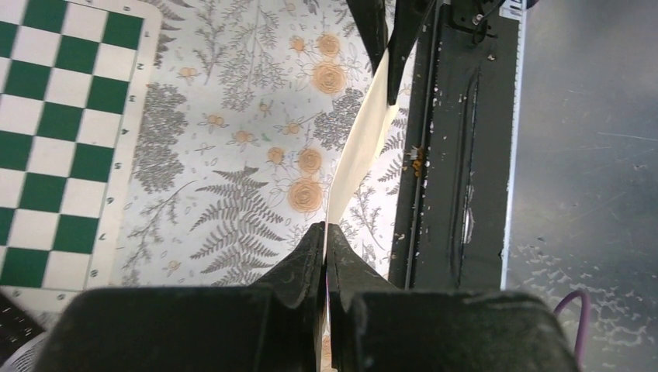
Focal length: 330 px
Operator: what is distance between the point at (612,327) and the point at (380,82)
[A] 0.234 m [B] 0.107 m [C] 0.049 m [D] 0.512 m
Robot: D
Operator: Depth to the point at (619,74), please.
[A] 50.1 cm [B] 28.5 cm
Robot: A
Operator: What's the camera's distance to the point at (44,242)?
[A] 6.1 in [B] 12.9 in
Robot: B
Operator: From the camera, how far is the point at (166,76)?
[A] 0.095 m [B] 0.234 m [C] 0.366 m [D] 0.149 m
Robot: C
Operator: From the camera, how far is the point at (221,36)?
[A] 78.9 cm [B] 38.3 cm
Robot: B
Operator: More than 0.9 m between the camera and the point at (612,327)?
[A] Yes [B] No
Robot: B
